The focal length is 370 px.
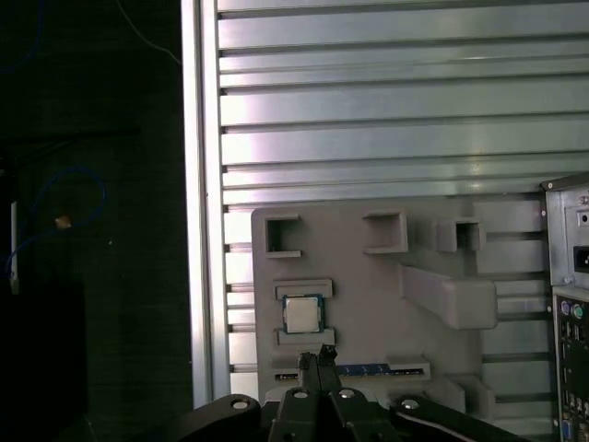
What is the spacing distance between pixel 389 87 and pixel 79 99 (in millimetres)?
1277

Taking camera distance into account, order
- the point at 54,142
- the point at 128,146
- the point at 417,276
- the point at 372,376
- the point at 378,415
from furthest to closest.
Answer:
1. the point at 128,146
2. the point at 54,142
3. the point at 372,376
4. the point at 417,276
5. the point at 378,415

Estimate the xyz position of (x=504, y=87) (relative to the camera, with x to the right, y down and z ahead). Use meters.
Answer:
(0.213, -0.135, 0.369)

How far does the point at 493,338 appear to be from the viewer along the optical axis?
358mm

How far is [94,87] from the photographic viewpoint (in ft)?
4.191

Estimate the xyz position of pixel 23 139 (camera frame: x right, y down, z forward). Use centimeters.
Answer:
(-85.3, -25.7, 113.8)

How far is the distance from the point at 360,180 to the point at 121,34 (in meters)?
1.294

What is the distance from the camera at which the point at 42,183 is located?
1.259 metres

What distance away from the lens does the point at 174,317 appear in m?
1.224

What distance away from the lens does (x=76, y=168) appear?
1.261 meters

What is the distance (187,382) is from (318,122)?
1.130 metres

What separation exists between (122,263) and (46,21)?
2.993 ft

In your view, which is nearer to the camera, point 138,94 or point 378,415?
point 378,415

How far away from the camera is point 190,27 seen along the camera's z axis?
37.6cm

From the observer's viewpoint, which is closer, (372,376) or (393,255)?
(372,376)

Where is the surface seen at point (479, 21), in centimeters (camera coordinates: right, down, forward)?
(18.9, -20.4, 37.1)

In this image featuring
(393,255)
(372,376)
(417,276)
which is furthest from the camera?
(393,255)

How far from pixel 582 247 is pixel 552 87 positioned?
0.540 feet

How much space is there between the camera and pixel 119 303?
4.031 feet

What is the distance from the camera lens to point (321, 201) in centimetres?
37.0

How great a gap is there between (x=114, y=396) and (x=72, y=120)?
3.174 feet

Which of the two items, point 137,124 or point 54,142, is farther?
point 137,124

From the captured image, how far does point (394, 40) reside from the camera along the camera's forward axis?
0.374 m
